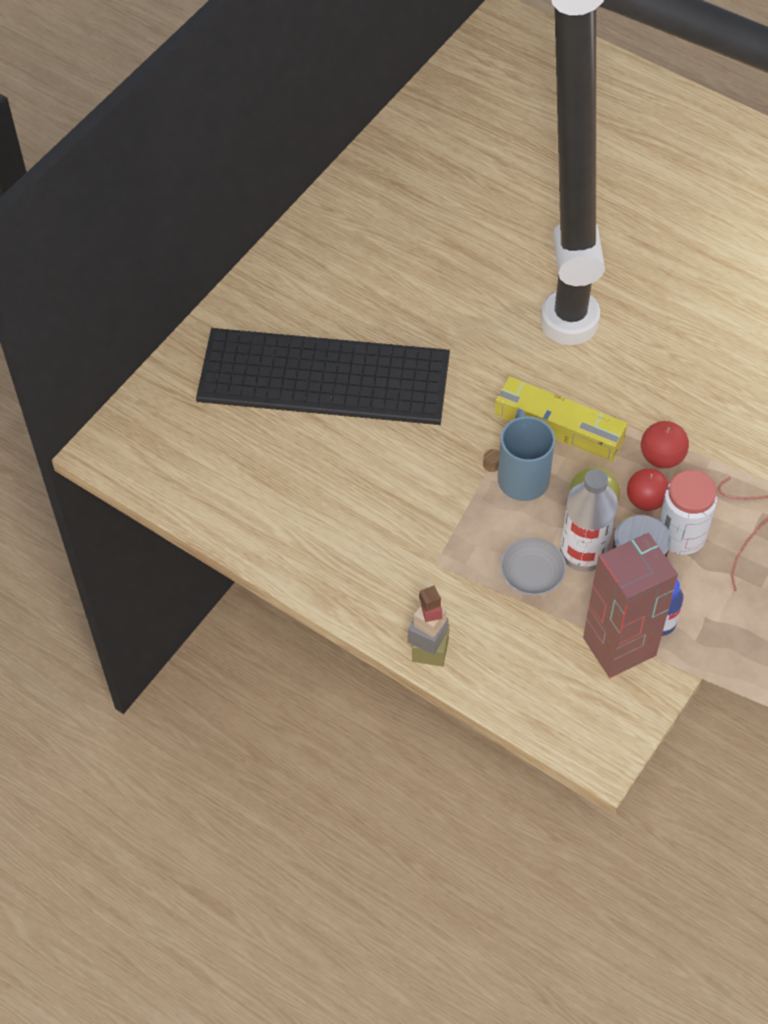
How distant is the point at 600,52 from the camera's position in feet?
9.734

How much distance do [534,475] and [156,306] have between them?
0.607 metres

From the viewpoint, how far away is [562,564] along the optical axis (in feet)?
7.969

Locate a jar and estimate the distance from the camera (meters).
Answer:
(689, 510), 2.356 meters

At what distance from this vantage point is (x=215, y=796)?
3157 millimetres

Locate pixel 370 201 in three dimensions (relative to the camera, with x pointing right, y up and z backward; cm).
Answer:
(-2.1, 48.8, -279.8)

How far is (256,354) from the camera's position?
8.600 ft

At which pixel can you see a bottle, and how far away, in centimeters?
[588,521], 233.0 centimeters

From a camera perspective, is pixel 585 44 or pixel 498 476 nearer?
pixel 585 44

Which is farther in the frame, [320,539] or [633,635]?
[320,539]

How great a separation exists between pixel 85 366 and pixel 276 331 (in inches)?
12.42

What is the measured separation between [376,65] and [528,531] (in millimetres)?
829

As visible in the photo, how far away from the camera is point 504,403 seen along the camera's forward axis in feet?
8.342

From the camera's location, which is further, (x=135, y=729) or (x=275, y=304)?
(x=135, y=729)

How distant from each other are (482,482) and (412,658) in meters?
0.301

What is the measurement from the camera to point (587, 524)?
7.663 ft

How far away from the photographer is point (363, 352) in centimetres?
262.0

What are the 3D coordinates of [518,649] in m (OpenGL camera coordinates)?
(0.180, -0.184, -2.379)

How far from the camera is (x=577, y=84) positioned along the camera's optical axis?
221.4 centimetres
